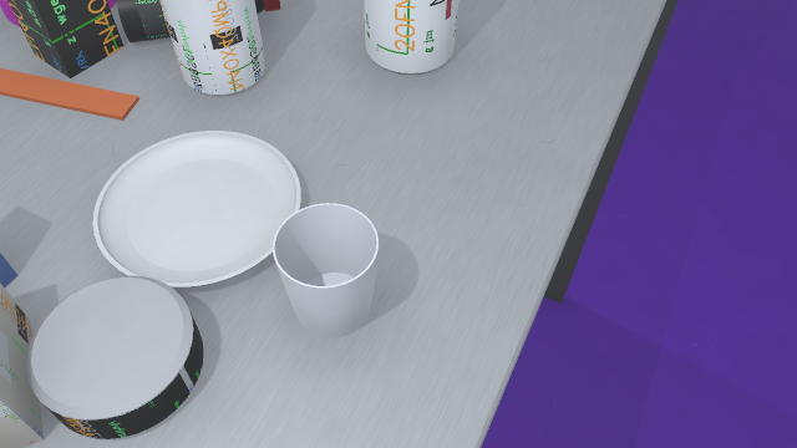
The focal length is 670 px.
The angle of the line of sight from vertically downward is 38 degrees.
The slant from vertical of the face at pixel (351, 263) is 5 degrees.
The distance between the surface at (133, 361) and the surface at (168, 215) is 13 centimeters.
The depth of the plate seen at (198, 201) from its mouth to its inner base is 1 centimeter.
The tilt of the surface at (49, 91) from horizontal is 0 degrees.
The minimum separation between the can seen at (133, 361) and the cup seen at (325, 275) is 5 centimeters.
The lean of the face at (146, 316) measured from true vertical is 90 degrees.
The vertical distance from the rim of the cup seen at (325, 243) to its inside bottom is 6 centimeters.
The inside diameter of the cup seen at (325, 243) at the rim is 5 centimeters.
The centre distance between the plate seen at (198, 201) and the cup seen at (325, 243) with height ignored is 12 centimeters.
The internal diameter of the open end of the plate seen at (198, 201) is 13 centimeters.
